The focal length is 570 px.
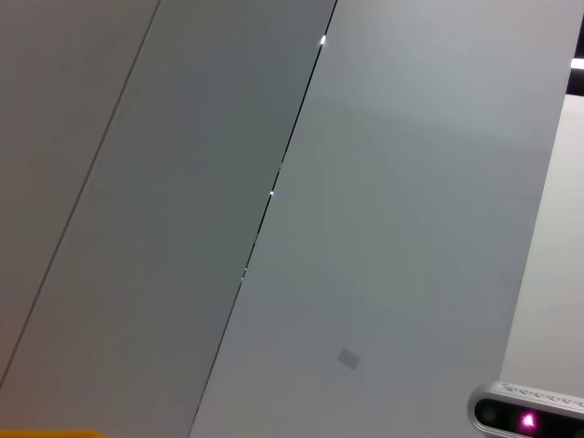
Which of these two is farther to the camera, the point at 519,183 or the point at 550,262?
the point at 550,262

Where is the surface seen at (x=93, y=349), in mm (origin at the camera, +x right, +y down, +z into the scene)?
(-209, 138, 602)

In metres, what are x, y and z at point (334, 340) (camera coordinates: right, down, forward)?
(0.063, 0.179, 0.840)

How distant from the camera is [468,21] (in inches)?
36.40

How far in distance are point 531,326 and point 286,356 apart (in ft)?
5.62

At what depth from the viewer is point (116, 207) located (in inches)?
23.03

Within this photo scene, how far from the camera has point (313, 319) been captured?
85.6 cm

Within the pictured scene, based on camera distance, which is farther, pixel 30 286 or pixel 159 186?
pixel 159 186

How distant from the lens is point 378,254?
0.86 m

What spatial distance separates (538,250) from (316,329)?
69.04 inches

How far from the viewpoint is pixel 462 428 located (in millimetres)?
770

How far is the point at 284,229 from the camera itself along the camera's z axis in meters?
0.91

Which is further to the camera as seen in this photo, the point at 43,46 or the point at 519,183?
the point at 519,183

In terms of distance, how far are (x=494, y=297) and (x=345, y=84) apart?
413 millimetres

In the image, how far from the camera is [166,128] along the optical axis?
2.078 feet

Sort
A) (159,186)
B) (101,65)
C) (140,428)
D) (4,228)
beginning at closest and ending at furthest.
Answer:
(4,228)
(101,65)
(159,186)
(140,428)

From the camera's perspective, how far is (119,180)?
57.9 cm

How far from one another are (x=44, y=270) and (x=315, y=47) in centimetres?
61.3

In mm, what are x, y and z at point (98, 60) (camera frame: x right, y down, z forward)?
(-177, -145, 523)

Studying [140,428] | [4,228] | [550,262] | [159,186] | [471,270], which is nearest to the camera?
[4,228]

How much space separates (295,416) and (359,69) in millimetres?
558

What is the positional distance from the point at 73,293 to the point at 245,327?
0.36 metres

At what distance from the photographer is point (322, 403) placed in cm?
82.0
